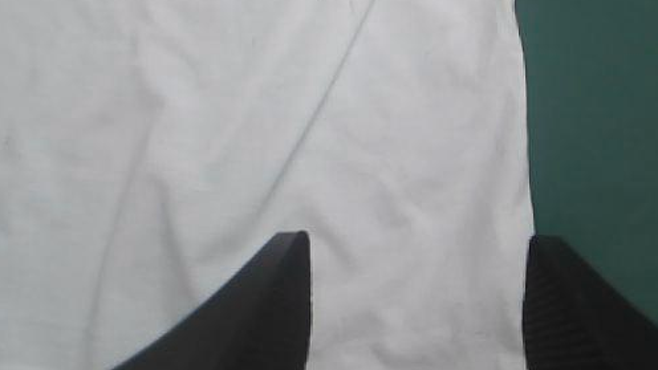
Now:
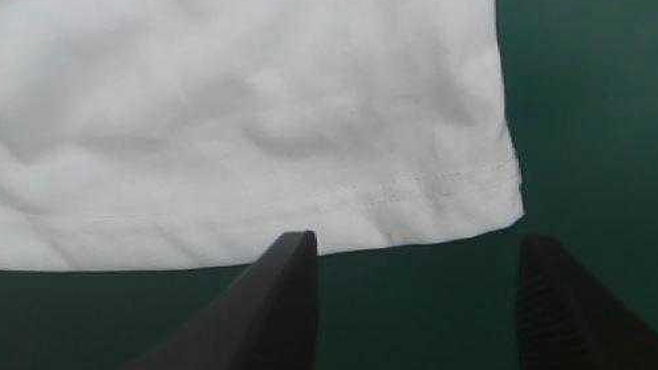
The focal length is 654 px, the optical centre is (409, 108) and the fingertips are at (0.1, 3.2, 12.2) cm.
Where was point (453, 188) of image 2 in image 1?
out of view
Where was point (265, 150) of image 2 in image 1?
[386, 364]
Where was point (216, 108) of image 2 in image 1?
[358, 332]
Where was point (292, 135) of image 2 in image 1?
[405, 354]
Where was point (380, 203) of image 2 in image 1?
out of view
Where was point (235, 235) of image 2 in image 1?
out of view
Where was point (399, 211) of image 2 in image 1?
out of view
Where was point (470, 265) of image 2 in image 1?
out of view
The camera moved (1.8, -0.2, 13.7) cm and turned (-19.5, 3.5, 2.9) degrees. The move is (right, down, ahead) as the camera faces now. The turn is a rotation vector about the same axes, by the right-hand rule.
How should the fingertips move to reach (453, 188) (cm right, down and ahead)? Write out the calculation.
Match in image 1: out of view, so can't triangulate
Depth by eye ≈ 21.6 cm
Right of the camera = (x - centre x) * depth / focal length = (453 - 409) * 21.6 / 654 = 1.5 cm
Down from the camera = (y - centre y) * depth / focal length = (188 - 108) * 21.6 / 654 = 2.6 cm
Offset = (right, down, depth) - fingertips = (1.5, 2.6, 21.6) - (0.1, 3.2, 12.2) = (1.4, -0.6, 9.4) cm
Between the fingers? no
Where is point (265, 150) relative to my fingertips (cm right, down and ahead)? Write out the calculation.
Match in image 1: (386, 364)
Lens distortion: small
With the camera's turn undone = (386, 364) rotated by (19.5, -3.5, -2.9) degrees = (355, 132)
Shift in x = 355 - 265 = 90 px
Pixels from centre = 355 - 409 = -54 px
Depth = (focal length * move right - pixels from centre * move ahead) / shift = (654 * 1.8 - (-54) * 13.7) / 90 = (1177.2 - (-739.8)) / 90 = 1917 / 90 = 21.3 cm
Right of the camera = (x - centre x) * depth / focal length = (265 - 409) * 21.3 / 654 = -4.7 cm
Down from the camera = (y - centre y) * depth / focal length = (150 - 108) * 21.3 / 654 = 1.4 cm
Offset = (right, down, depth) - fingertips = (-4.7, 1.4, 21.3) - (0.1, 3.2, 12.2) = (-4.8, -1.8, 9.1) cm
Between the fingers? no
